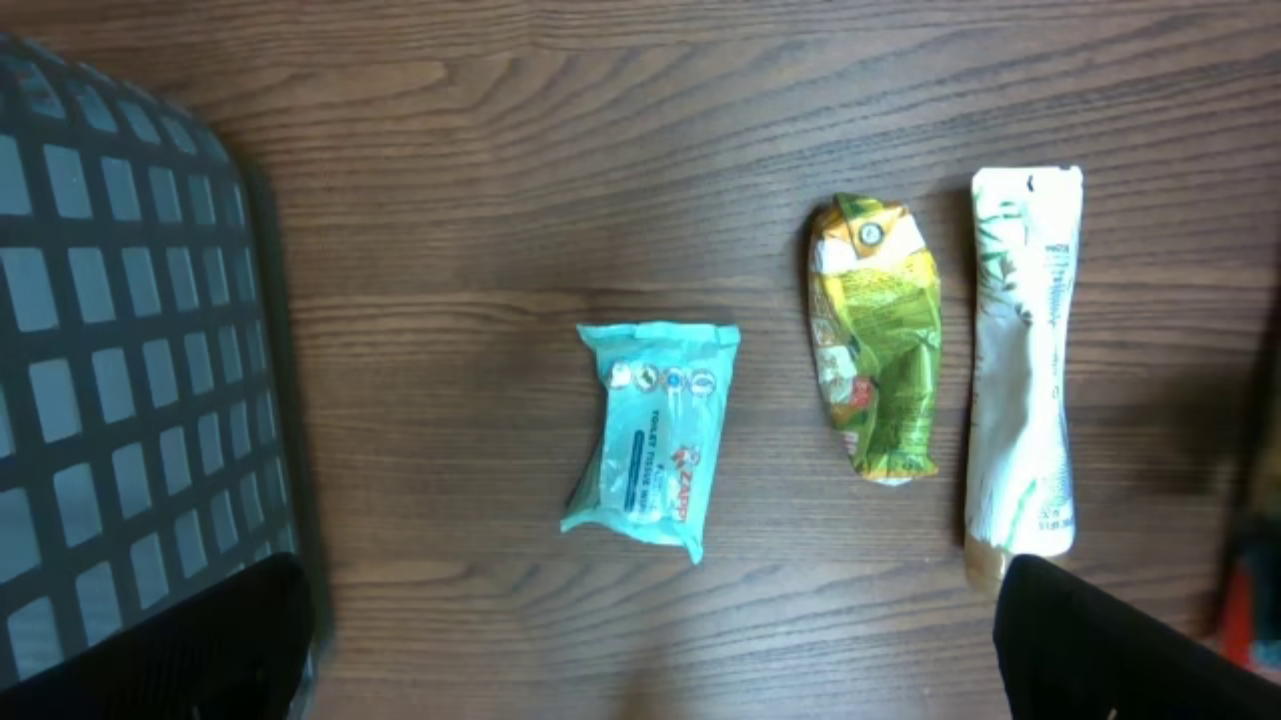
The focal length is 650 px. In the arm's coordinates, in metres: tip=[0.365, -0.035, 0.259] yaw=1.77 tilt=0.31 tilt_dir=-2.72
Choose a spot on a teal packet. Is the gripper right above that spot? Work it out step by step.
Teal packet: at (665, 361)
Going straight down, the gripper lands at: (674, 354)
Gap right in the image ≈ -0.005 m
Gap up in the image ≈ -0.003 m
Image right, in the arm's axes = (cos(yaw), sin(yaw)) = (cos(1.77), sin(1.77)) = (-0.198, 0.980)
Image up, in the arm's axes = (-sin(yaw), cos(yaw)) = (-0.980, -0.198)
Move = gap right × image right + gap up × image up = -0.005 × (-0.198, 0.980) + (-0.003) × (-0.980, -0.198) = (0.004, -0.004) m
New position = tip + move = (0.365, -0.035) + (0.004, -0.004) = (0.369, -0.039) m
Length of the move = √(0.004² + (-0.004)²) = 0.006 m
Lined up (within 0.02 m)? 0.006 < 0.02, so yes
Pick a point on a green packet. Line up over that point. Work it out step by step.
Green packet: at (873, 273)
Going straight down, the gripper lands at: (674, 354)
Gap right in the image ≈ 0.090 m
Gap up in the image ≈ 0.045 m
Image right, in the arm's axes = (cos(yaw), sin(yaw)) = (cos(1.77), sin(1.77)) = (-0.198, 0.980)
Image up, in the arm's axes = (-sin(yaw), cos(yaw)) = (-0.980, -0.198)
Move = gap right × image right + gap up × image up = 0.090 × (-0.198, 0.980) + 0.045 × (-0.980, -0.198) = (-0.062, 0.079) m
New position = tip + move = (0.365, -0.035) + (-0.062, 0.079) = (0.303, 0.044) m
Length of the move = √((-0.062)² + 0.079²) = 0.100 m
Lined up to begin with (within 0.02 m)? 0.100 ≥ 0.02, so no
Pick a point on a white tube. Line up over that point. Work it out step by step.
White tube: at (1021, 511)
Going straight down, the gripper lands at: (674, 354)
Gap right in the image ≈ 0.168 m
Gap up in the image ≈ -0.067 m
Image right, in the arm's axes = (cos(yaw), sin(yaw)) = (cos(1.77), sin(1.77)) = (-0.198, 0.980)
Image up, in the arm's axes = (-sin(yaw), cos(yaw)) = (-0.980, -0.198)
Move = gap right × image right + gap up × image up = 0.168 × (-0.198, 0.980) + (-0.067) × (-0.980, -0.198) = (0.032, 0.178) m
New position = tip + move = (0.365, -0.035) + (0.032, 0.178) = (0.397, 0.143) m
Length of the move = √(0.032² + 0.178²) = 0.181 m
Lined up to begin with (within 0.02 m)? 0.181 ≥ 0.02, so no
